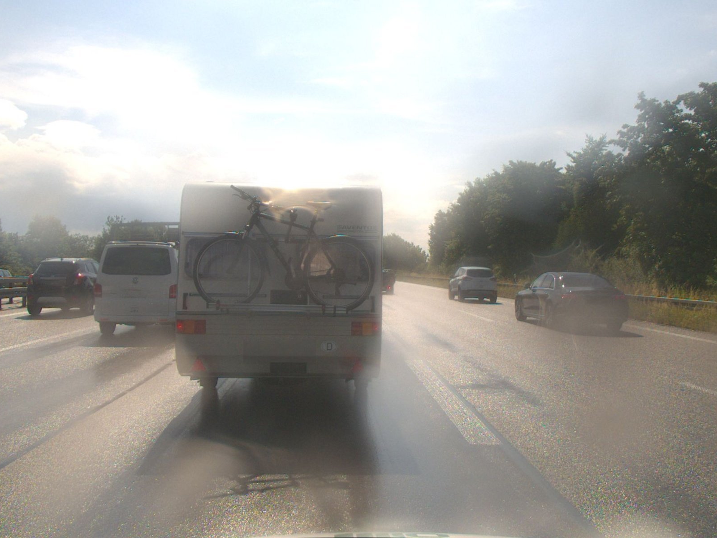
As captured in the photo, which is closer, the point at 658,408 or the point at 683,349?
the point at 658,408

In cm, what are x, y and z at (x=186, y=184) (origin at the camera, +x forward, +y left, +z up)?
(753, 180, 84)

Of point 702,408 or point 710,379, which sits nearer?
point 702,408

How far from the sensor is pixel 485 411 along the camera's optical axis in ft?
26.4

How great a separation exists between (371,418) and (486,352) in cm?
665

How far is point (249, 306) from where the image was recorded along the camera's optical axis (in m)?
6.91

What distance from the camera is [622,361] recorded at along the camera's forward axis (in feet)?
40.9

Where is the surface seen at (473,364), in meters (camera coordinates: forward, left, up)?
(11.80, -1.88, -1.48)

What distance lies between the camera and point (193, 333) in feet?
23.8

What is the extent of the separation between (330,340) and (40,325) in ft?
43.3

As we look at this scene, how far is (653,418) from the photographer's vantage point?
24.8ft

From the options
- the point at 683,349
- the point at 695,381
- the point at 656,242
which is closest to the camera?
the point at 695,381

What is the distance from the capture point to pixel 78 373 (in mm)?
10279

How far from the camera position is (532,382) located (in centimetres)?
990

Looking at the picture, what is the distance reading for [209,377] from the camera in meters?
7.36

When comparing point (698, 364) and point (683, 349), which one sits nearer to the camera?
point (698, 364)

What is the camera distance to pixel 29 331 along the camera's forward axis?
1659 centimetres

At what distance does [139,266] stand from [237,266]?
8.56 m

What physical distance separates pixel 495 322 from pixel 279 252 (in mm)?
14912

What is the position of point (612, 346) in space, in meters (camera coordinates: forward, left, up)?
(14.99, -5.26, -1.52)

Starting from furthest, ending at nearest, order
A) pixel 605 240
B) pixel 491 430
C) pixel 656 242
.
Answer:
pixel 605 240
pixel 656 242
pixel 491 430

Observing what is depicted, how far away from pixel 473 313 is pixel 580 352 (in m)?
11.8

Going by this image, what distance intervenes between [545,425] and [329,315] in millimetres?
2374
